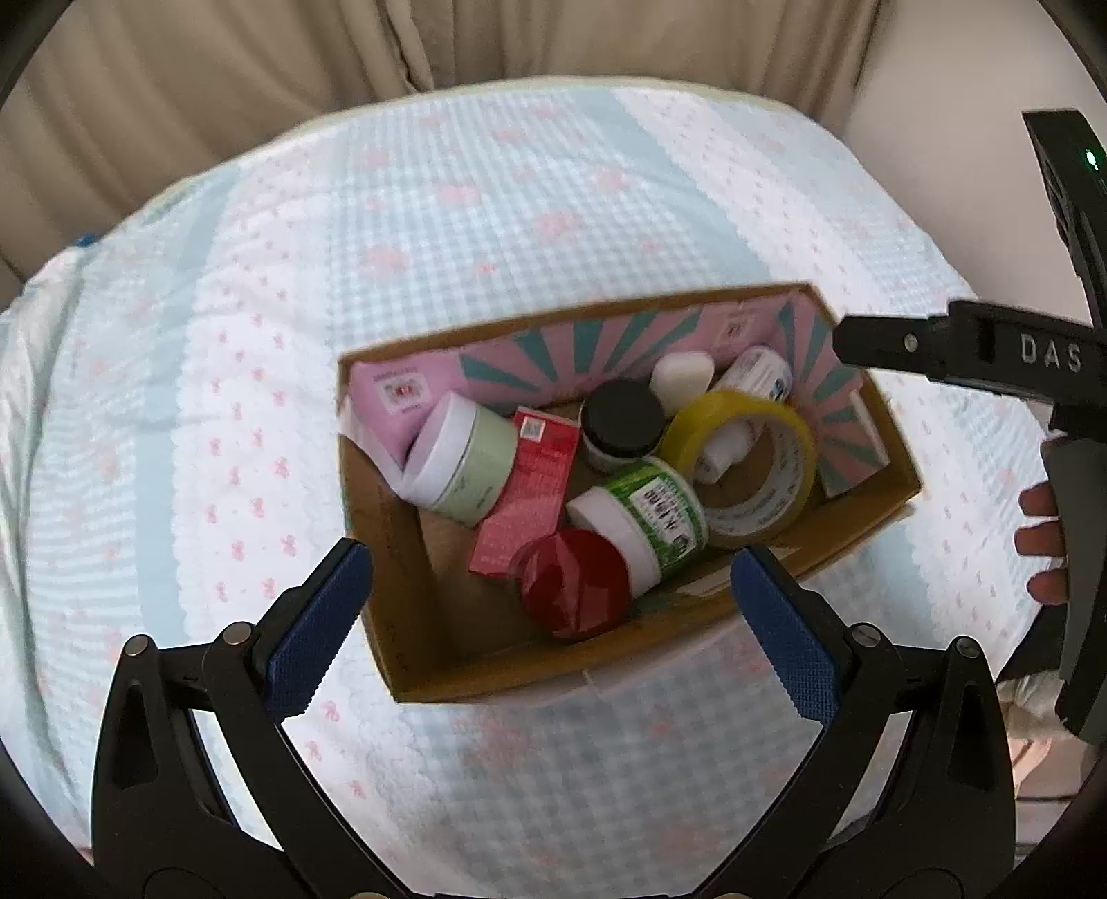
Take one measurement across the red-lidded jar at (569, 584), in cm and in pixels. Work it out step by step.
Real size: about 5.2 cm
Opposite edges: (522, 600), (626, 567)
Size in the image = sqrt((626 - 522)^2 + (600 - 567)^2) = 109 px
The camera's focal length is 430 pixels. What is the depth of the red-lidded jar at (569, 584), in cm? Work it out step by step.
Depth = focal length * real size / size in the image = 430 * 5.2 / 109 = 20.5 cm
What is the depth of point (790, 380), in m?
0.282
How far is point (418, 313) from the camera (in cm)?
33.2
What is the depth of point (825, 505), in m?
0.267
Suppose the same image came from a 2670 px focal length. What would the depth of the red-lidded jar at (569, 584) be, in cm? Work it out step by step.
Depth = focal length * real size / size in the image = 2670 * 5.2 / 109 = 127.4 cm
